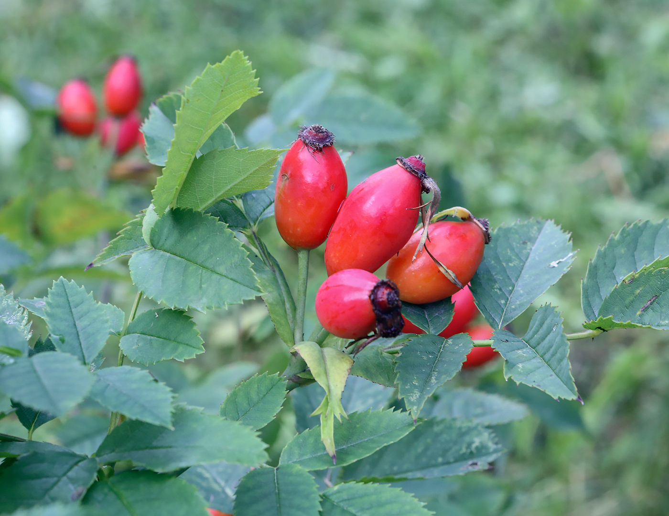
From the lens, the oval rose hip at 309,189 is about 13 cm away.
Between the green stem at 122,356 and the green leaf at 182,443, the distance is 2 cm.
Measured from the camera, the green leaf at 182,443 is 11 cm away.
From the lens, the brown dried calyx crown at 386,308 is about 12 cm away.
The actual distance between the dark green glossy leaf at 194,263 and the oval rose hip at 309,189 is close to 2 cm.
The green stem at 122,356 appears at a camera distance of 13 cm.
